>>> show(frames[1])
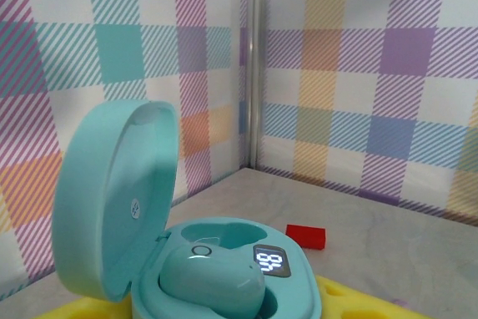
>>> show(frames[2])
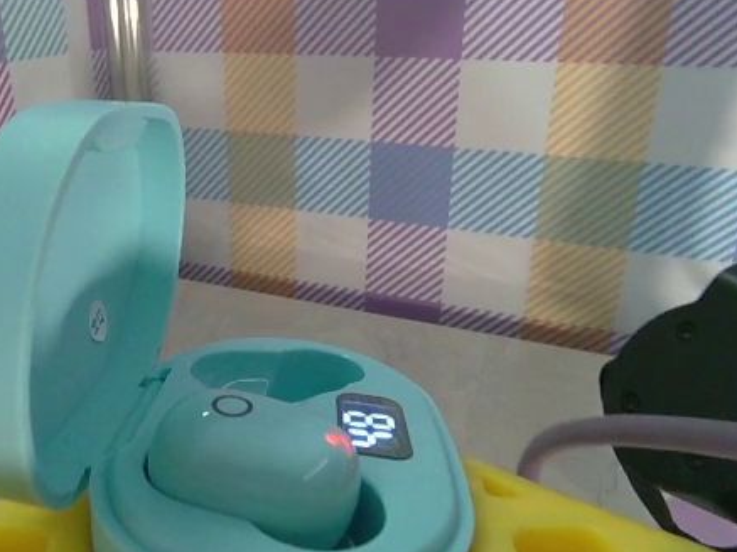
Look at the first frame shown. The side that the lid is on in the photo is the left.
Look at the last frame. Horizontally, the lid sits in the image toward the left.
